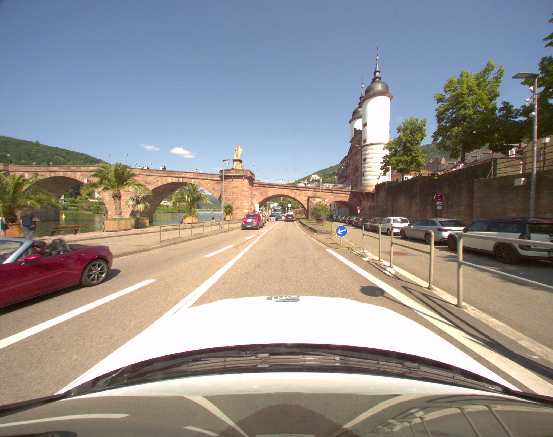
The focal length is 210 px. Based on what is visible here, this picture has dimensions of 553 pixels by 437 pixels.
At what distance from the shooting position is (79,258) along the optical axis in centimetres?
452

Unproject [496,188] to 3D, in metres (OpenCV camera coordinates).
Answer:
(10.93, -1.46, 10.46)

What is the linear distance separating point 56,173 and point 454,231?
226 feet

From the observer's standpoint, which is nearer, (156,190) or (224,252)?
(224,252)

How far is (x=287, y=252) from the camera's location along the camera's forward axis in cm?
870

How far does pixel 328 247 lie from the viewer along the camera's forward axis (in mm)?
10009

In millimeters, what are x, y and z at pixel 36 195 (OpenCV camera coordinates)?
(-15712, -1378, 13320)

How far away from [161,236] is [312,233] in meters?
11.3

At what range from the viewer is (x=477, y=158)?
164 feet

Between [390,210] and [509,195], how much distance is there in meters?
14.4

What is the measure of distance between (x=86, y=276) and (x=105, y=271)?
0.43 m

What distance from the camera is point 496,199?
1039 cm

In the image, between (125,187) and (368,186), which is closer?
(125,187)

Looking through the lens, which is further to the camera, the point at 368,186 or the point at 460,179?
the point at 368,186

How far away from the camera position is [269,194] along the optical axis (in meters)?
43.4

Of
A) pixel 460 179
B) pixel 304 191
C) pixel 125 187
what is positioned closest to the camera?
pixel 460 179

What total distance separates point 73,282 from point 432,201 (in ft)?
66.8

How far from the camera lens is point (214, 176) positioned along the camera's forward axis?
4385cm

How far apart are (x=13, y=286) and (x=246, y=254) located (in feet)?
19.4

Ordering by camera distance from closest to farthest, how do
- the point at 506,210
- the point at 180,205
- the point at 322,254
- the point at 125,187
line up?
the point at 322,254 → the point at 506,210 → the point at 125,187 → the point at 180,205

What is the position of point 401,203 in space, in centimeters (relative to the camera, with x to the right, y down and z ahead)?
(1250, -141, 2136)

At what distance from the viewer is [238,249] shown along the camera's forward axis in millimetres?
9816

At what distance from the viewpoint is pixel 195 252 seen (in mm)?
9196
